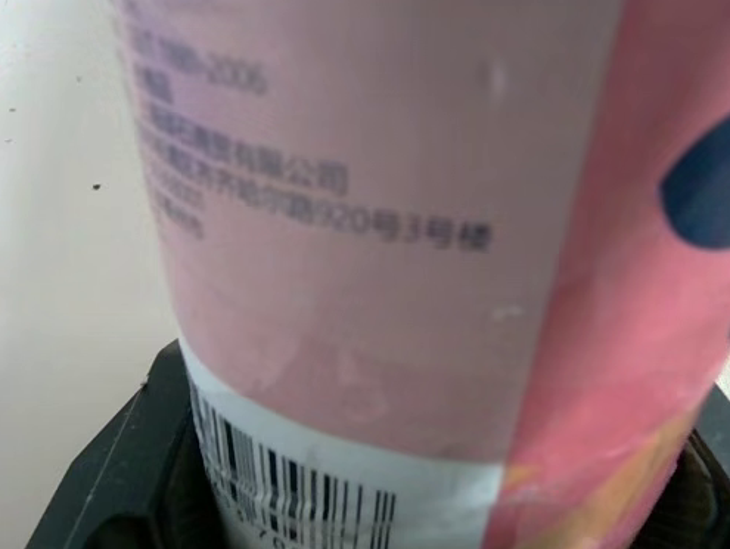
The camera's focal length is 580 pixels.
Give the depth of pixel (344, 76) relative to the camera.
(A) 4 cm (B) 7 cm
-> A
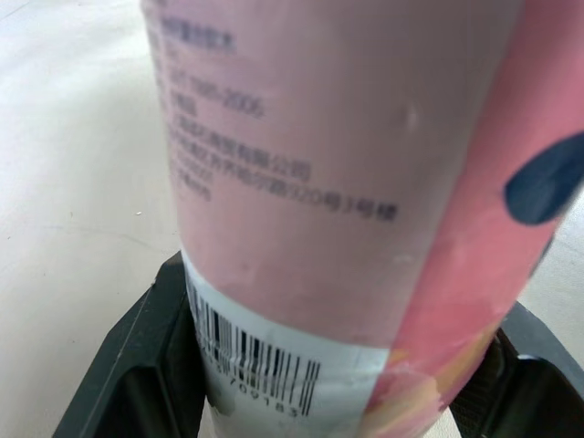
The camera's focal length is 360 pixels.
Give the depth of pixel (400, 75) relative to the camera.
(A) 7 cm (B) 4 cm
-> B
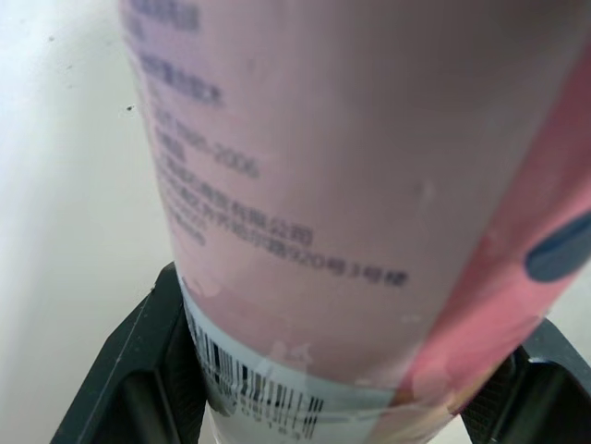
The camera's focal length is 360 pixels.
Give the depth of pixel (487, 411) relative to the camera.
(A) 33 cm (B) 7 cm (C) 20 cm (D) 11 cm
-> B
